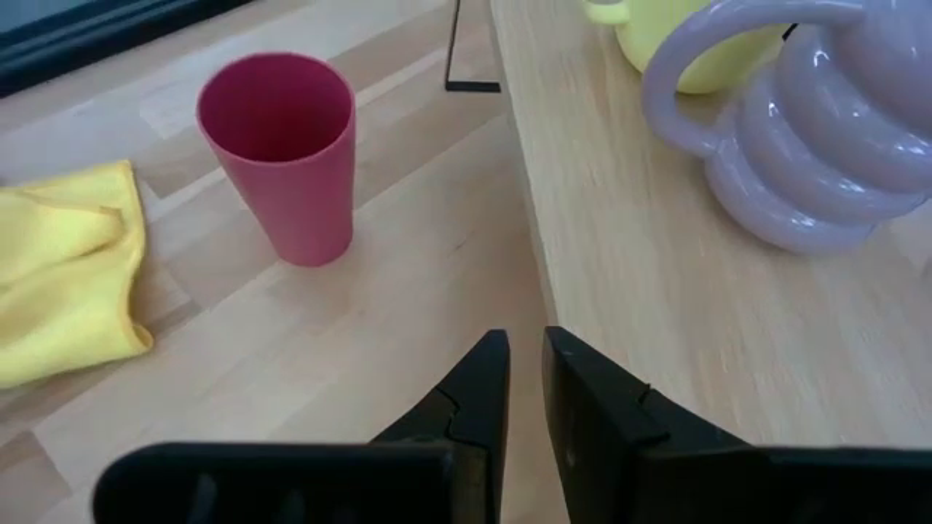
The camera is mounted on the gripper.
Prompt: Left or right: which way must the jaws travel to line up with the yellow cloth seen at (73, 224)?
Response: left

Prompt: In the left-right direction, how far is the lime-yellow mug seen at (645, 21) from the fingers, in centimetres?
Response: right: 7.8 centimetres

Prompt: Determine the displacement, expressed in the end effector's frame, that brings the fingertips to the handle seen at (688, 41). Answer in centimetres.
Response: right: 7.1 centimetres; up: 7.5 centimetres; forward: 9.7 centimetres

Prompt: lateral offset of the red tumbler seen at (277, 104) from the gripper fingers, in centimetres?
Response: left: 12.5 centimetres

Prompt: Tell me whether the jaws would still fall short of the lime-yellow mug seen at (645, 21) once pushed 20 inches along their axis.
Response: no

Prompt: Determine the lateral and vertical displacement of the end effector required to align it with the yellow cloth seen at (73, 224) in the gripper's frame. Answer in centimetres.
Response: left: 27.9 centimetres; down: 2.5 centimetres

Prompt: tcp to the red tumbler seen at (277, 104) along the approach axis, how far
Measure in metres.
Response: 0.198 metres

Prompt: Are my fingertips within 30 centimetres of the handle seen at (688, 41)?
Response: yes

